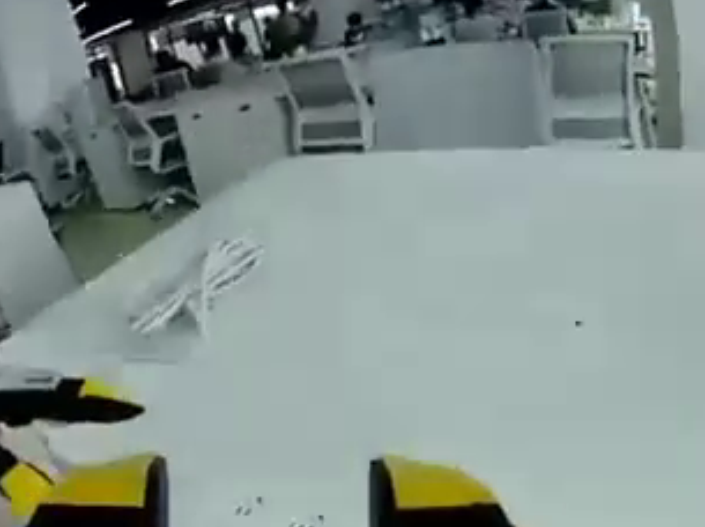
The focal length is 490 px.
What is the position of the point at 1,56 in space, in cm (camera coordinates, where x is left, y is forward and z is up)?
(319.1, 336.5, 195.8)

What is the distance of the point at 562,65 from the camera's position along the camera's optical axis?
1.966 metres

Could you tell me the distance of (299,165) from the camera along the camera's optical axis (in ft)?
3.670

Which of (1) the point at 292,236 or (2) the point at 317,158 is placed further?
(2) the point at 317,158

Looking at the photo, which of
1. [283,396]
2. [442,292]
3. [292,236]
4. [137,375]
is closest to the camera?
[283,396]

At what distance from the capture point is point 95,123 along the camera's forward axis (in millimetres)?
3341

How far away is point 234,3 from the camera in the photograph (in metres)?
4.391

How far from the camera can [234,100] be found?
2.731m

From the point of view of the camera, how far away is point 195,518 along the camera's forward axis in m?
0.280

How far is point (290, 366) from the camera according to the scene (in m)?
0.465

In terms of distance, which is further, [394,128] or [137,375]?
[394,128]

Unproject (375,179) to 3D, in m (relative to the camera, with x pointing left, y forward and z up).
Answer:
(-0.047, 0.936, 0.162)

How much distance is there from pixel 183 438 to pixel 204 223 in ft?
1.821

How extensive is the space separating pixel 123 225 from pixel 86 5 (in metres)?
3.102

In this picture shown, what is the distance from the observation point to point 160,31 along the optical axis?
175.02 inches

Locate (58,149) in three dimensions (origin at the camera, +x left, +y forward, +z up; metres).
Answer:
(2.632, 3.759, 1.050)

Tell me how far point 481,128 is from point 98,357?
1.100 meters

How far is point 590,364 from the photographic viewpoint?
1.289 feet

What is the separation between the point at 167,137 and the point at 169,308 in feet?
9.589

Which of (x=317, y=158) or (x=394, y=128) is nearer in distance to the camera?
(x=317, y=158)

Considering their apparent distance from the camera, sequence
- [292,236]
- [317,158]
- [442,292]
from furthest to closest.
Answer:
[317,158]
[292,236]
[442,292]

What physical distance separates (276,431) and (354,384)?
82 mm

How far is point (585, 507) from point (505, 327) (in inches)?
8.53
